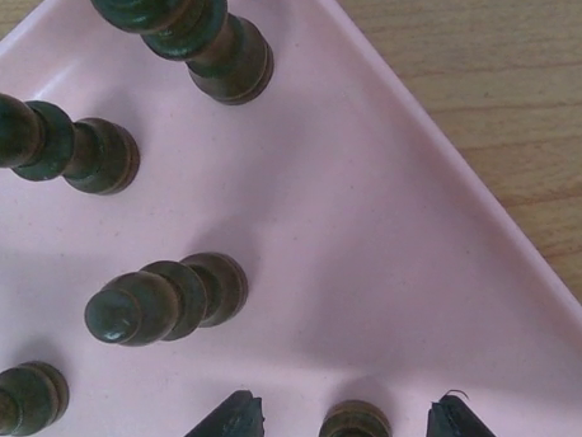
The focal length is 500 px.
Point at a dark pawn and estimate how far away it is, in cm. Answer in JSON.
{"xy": [0, 131], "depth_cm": 7.9}
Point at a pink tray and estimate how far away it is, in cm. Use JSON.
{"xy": [400, 291], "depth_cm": 11.0}
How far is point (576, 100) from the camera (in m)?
0.11
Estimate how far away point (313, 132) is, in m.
0.11
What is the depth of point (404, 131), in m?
0.11
